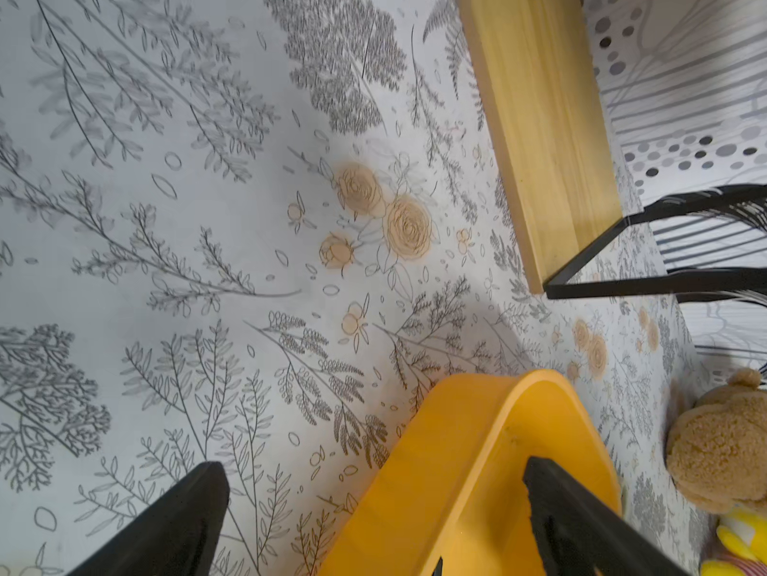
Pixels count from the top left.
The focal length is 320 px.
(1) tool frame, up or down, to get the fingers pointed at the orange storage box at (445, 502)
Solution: down
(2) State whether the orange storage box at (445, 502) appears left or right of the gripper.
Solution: right
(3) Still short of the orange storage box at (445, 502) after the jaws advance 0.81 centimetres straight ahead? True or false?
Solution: true
